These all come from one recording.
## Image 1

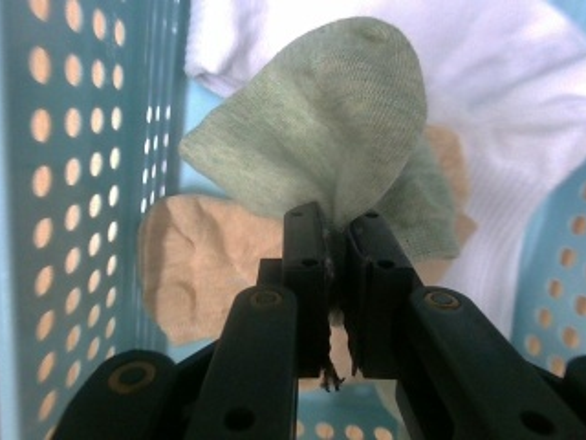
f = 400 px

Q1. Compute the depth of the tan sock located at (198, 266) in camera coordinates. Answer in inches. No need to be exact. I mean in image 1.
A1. 7

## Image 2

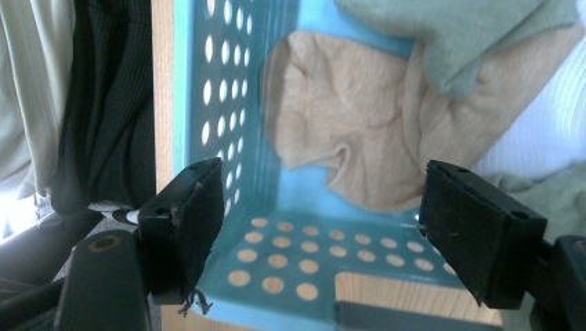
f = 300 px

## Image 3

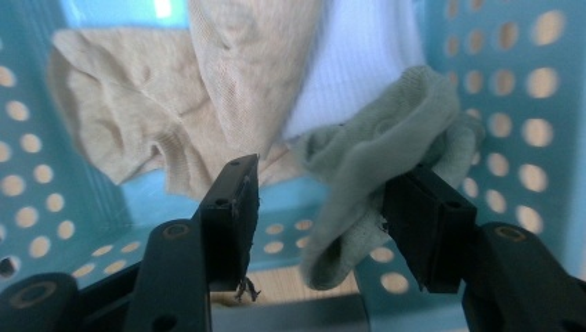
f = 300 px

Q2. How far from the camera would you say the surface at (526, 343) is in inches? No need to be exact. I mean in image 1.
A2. 7

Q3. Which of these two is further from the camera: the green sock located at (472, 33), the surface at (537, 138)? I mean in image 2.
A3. surface at (537, 138)

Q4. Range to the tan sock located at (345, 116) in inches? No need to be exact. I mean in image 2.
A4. 6

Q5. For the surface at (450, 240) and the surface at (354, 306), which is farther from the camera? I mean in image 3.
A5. surface at (354, 306)

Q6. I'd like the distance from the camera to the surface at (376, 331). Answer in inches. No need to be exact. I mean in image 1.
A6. 3

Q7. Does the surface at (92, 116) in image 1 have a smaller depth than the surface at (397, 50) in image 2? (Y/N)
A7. Y

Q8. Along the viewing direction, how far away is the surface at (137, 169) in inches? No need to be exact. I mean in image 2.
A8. 10

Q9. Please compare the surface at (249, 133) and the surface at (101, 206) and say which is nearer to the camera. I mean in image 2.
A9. surface at (249, 133)

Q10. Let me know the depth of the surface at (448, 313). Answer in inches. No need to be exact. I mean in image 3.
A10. 4

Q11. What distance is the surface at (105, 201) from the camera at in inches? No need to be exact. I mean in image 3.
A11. 7

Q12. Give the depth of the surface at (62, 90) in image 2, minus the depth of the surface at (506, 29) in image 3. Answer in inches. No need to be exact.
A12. 4

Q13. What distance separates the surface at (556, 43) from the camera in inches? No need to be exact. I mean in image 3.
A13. 3

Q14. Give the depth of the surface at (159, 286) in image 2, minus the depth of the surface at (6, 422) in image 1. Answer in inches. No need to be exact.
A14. -2

